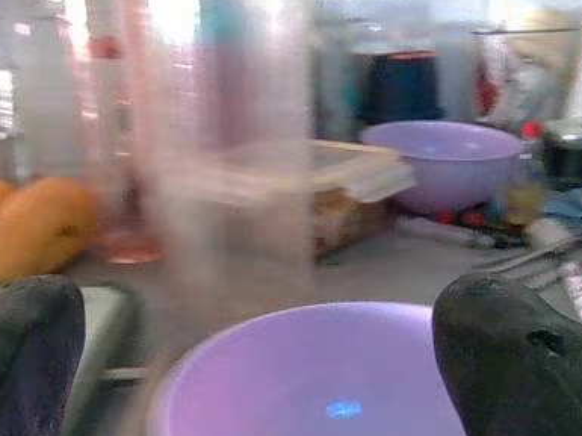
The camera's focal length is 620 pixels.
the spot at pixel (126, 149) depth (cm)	44.5
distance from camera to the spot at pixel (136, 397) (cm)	27.1
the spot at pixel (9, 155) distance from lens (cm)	56.1
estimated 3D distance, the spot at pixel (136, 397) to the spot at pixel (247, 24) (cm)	18.2
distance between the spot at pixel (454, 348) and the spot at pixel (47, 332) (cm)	6.0
